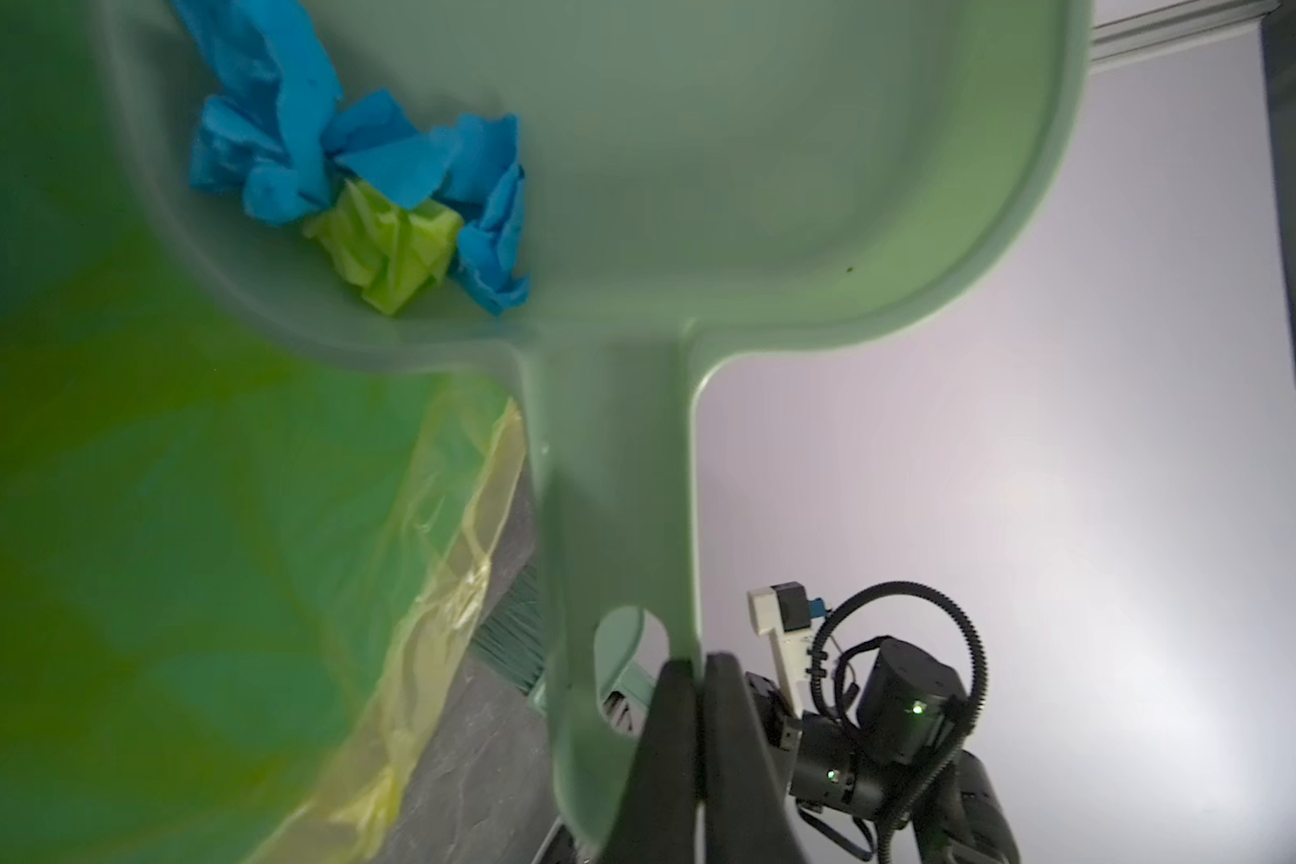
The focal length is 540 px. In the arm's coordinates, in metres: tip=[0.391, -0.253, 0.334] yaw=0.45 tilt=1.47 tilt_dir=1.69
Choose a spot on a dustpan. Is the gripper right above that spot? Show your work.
Dustpan: at (740, 113)
Where the gripper would land: (429, 721)
Error right in the image ≈ -0.056 m (measured in the arm's xy plane; from this camera angle, the point appears right of the landing spot)
Error up in the image ≈ 0.074 m
Image right, in the arm's axes = (cos(yaw), sin(yaw)) = (cos(0.45), sin(0.45)) = (0.900, 0.435)
Image up, in the arm's axes = (-sin(yaw), cos(yaw)) = (-0.435, 0.900)
Move = error right × image right + error up × image up = -0.056 × (0.900, 0.435) + 0.074 × (-0.435, 0.900) = (-0.083, 0.042) m
Goal = tip + move = (0.391, -0.253) + (-0.083, 0.042) = (0.308, -0.211) m
Distance to move = √((-0.083)² + 0.042²) = 0.093 m
Lined up (within 0.02 m)? 0.093 ≥ 0.02, so no
